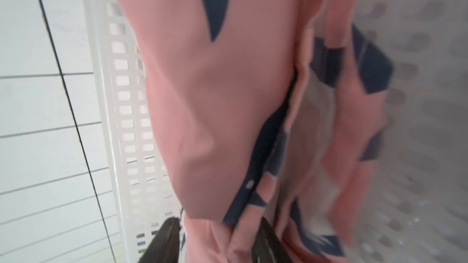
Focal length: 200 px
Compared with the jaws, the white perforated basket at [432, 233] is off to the right.
